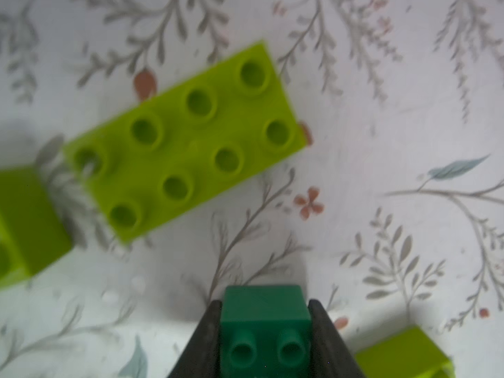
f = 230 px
Question: Side offset from my fingertips to the base green brick at (x=264, y=321)? Use cm. Return JSON. Use signs: + is right.
Answer: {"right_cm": -0.1}

Question: How distant is the lime green brick at (x=10, y=237) from the gripper fingertips? Use cm. Return JSON.
Answer: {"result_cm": 8.6}

Question: Tell me the distance from the viewpoint to the base green brick at (x=264, y=321). Use cm. Return JSON.
Answer: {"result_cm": 7.3}

